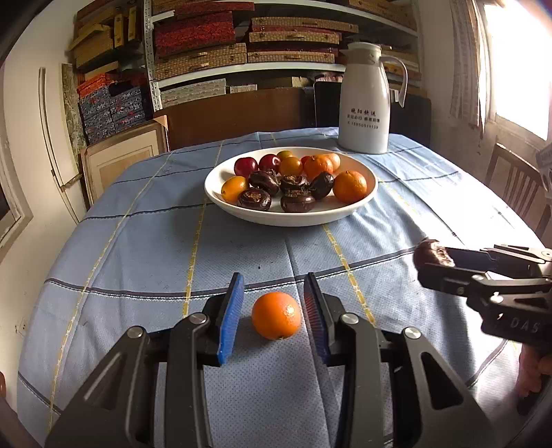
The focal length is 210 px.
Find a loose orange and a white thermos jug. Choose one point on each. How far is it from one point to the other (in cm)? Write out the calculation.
Loose orange: at (276, 320), depth ~ 13.2 cm
White thermos jug: at (364, 103), depth ~ 40.6 cm
Offset across the image ~ 41.4 cm
Depth offset = 40.6 - 13.2 = 27.4 cm
Total distance = sqrt(offset across the image**2 + depth offset**2) = sqrt(41.4**2 + 27.4**2) = 49.6 cm
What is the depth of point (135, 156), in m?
0.99
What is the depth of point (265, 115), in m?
1.10
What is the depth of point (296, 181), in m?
0.29
